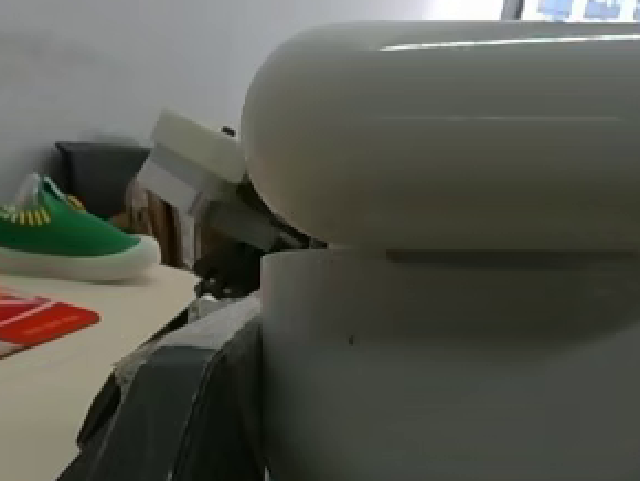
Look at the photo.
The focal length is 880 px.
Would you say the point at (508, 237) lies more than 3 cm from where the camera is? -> Yes
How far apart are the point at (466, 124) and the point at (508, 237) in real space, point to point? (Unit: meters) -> Estimated: 0.012 m.
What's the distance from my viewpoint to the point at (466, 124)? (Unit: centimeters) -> Looks like 7.4 cm.
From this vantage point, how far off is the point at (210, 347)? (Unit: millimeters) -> I'd estimate 85 mm.
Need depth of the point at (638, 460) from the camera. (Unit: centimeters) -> It's roughly 8.0 cm from the lens.
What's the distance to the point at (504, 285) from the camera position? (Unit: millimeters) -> It's roughly 84 mm from the lens.
